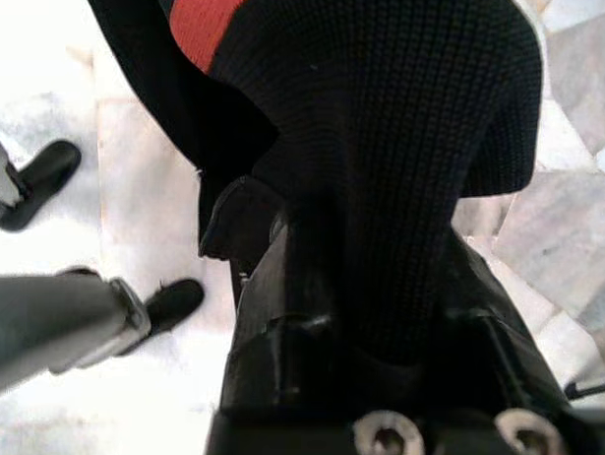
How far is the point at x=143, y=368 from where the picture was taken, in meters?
0.689

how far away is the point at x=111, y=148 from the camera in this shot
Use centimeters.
74.1

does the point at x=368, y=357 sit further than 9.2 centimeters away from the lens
No

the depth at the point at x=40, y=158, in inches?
25.7

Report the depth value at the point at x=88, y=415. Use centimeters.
67.1

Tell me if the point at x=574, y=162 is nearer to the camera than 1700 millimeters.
Yes

